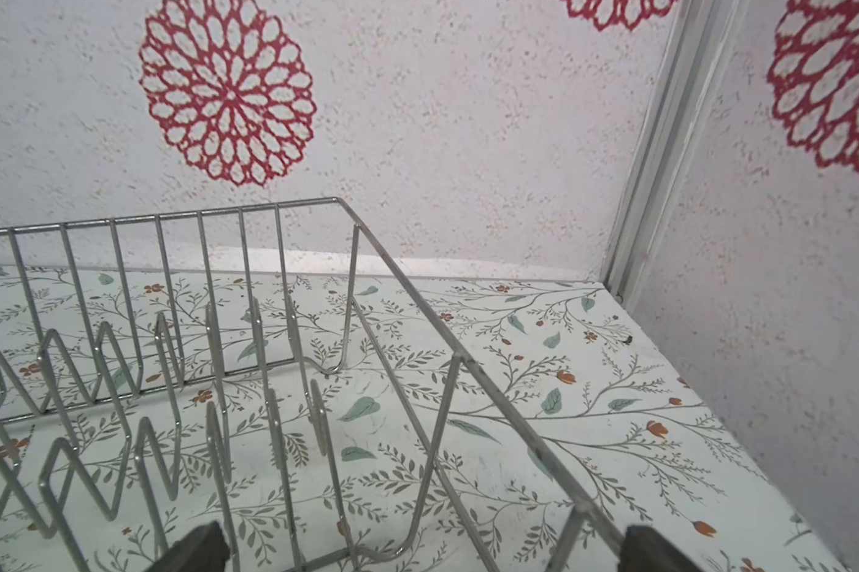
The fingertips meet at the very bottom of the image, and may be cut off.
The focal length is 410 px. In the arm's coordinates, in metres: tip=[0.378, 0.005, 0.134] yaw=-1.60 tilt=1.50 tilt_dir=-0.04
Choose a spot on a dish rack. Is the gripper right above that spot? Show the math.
Dish rack: pixel (19, 408)
Spot straight below the gripper: below the picture
Error right in the picture ≈ -0.272 m
Error up in the picture ≈ 0.162 m
Picture right, in the arm's axes = (cos(yaw), sin(yaw)) = (cos(-1.60), sin(-1.60)) = (-0.029, -1.000)
Picture up, in the arm's axes = (-sin(yaw), cos(yaw)) = (1.000, -0.029)
Move = error right × picture right + error up × picture up = -0.272 × (-0.029, -1.000) + 0.162 × (1.000, -0.029) = (0.170, 0.267) m
New position = tip + move = (0.378, 0.005) + (0.170, 0.267) = (0.548, 0.272) m
Distance to move = √(0.170² + 0.267²) = 0.317 m
Lined up (within 0.02 m)? 0.317 ≥ 0.02, so no
